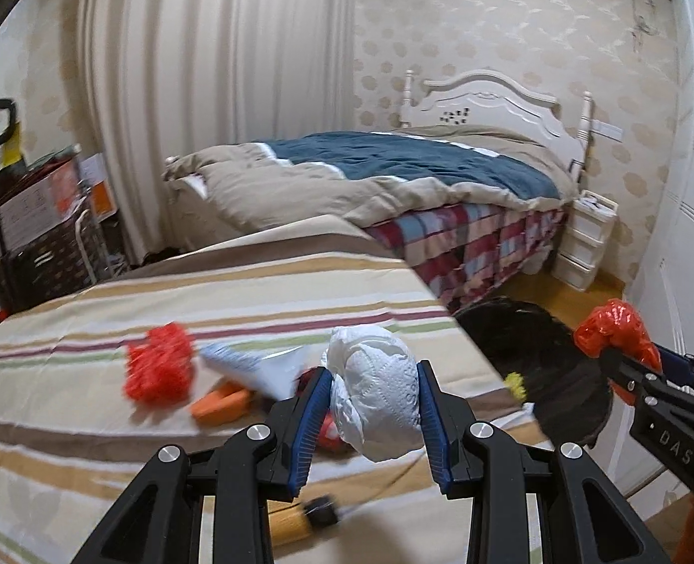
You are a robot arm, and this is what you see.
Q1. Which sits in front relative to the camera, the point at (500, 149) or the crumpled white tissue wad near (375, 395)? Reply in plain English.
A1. Between the crumpled white tissue wad near (375, 395) and the point at (500, 149), the nearer to the camera turns out to be the crumpled white tissue wad near (375, 395).

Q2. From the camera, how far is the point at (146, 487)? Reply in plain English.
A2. In this image, the depth of the point at (146, 487) is roughly 0.05 m.

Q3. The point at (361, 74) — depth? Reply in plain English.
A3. The depth of the point at (361, 74) is 2.23 m.

